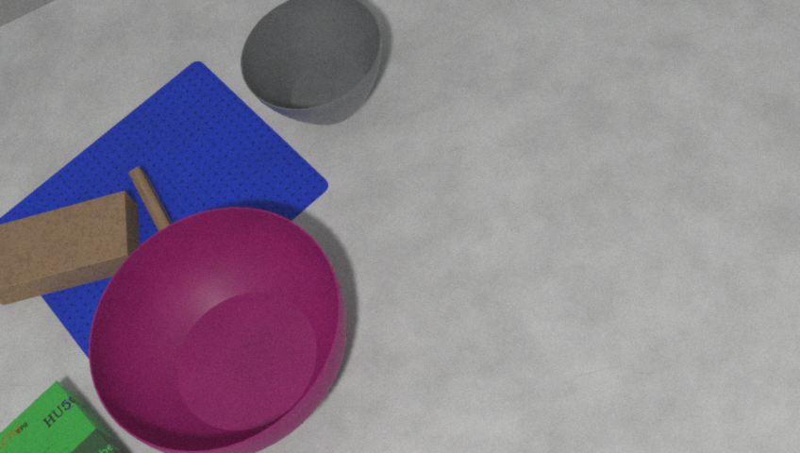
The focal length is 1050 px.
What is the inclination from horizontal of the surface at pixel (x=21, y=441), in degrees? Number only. 0
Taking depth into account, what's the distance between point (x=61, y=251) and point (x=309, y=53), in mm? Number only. 315
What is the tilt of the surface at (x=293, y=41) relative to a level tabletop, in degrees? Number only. 65
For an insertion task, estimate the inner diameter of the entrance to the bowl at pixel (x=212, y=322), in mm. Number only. 216
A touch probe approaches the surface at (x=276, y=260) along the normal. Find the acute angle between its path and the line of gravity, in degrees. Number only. 49
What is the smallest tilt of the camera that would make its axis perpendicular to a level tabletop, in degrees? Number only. 31
